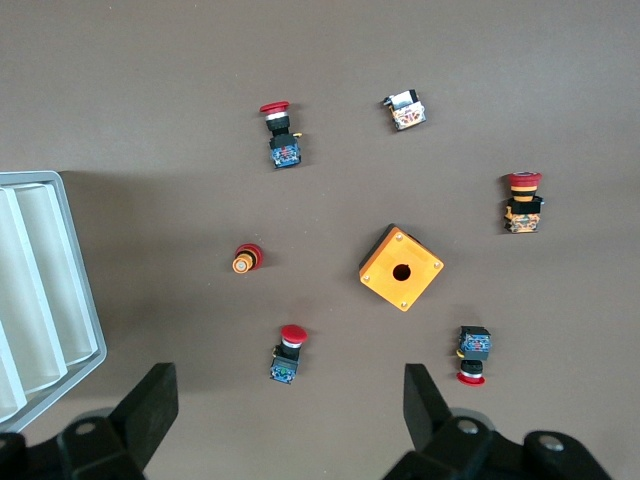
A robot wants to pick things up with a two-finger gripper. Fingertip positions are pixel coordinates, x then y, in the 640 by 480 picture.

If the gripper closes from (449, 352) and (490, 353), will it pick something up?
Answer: Yes

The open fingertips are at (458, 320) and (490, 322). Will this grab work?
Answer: No

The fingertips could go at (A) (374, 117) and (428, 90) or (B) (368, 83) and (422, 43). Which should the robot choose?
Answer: A

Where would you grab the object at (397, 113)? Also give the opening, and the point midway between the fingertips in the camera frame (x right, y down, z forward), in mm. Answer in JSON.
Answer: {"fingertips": [[383, 121], [425, 100]], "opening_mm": 57, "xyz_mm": [101, -167, 483]}

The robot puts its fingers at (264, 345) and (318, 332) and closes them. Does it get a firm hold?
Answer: Yes

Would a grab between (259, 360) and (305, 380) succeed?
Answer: Yes

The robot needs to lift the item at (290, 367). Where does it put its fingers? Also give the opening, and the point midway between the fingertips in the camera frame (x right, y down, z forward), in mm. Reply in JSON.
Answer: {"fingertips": [[269, 344], [307, 355]], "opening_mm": 58, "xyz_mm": [-50, 155, 565]}

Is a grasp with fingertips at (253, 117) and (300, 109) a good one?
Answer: Yes

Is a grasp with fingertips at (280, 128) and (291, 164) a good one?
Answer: No

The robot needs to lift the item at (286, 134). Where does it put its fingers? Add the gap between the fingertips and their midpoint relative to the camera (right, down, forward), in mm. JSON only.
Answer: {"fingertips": [[263, 140], [303, 130]], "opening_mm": 53, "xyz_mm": [-50, -140, 498]}

